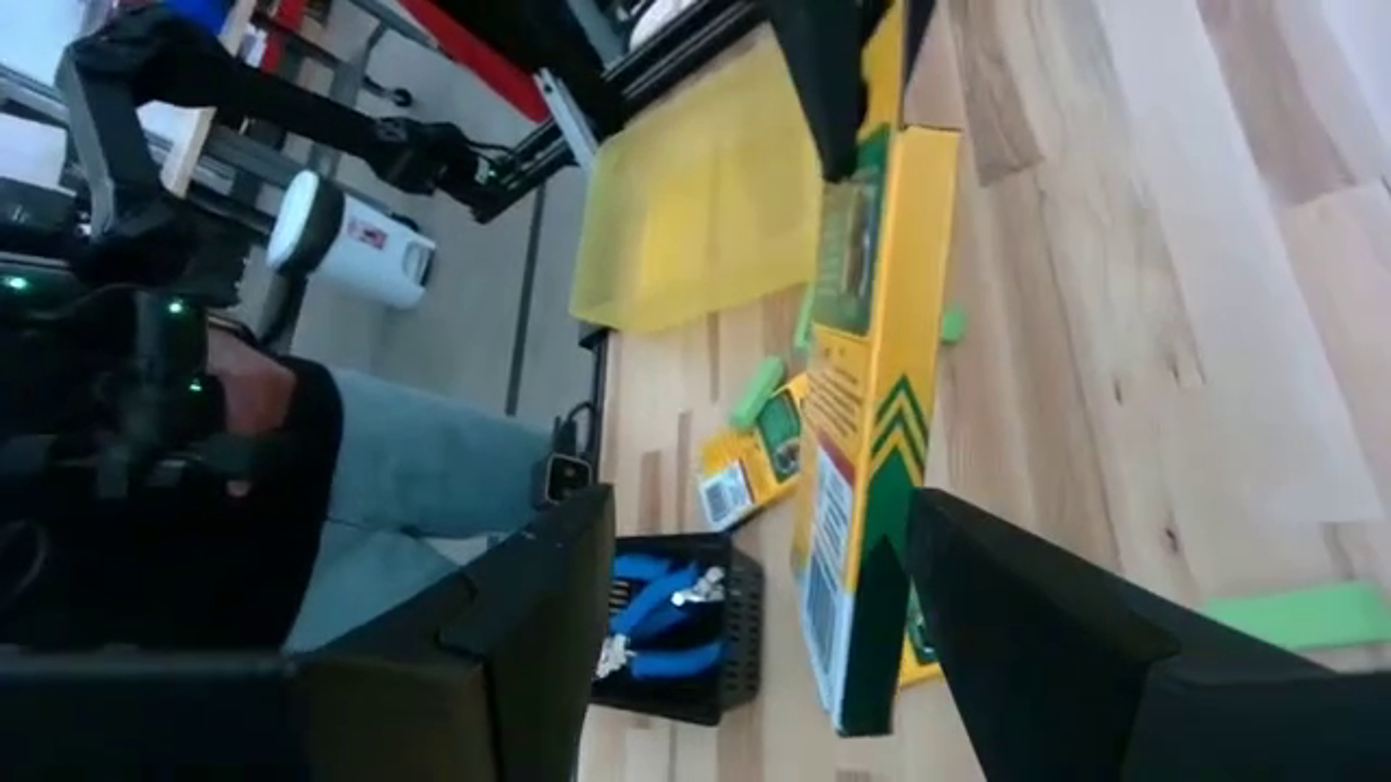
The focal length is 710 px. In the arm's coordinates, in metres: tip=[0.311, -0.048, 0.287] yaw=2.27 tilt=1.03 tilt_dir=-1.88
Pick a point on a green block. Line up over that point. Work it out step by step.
Green block: at (761, 389)
Going straight down, the gripper lands at: (836, 538)
Offset right in the picture ≈ -0.205 m
Offset up in the picture ≈ 0.192 m
Picture right, in the arm's axes = (cos(yaw), sin(yaw)) = (cos(2.27), sin(2.27)) = (-0.644, 0.765)
Picture up, in the arm's axes = (-sin(yaw), cos(yaw)) = (-0.765, -0.644)
Move = offset right * picture right + offset up * picture up = -0.205 * (-0.644, 0.765) + 0.192 * (-0.765, -0.644) = (-0.015, -0.280) m
New position = tip + move = (0.311, -0.048) + (-0.015, -0.280) = (0.296, -0.328) m
Distance to move = sqrt((-0.015)^2 + (-0.280)^2) = 0.280 m
Already lined up (within 0.02 m)? 0.280 >= 0.02, so no
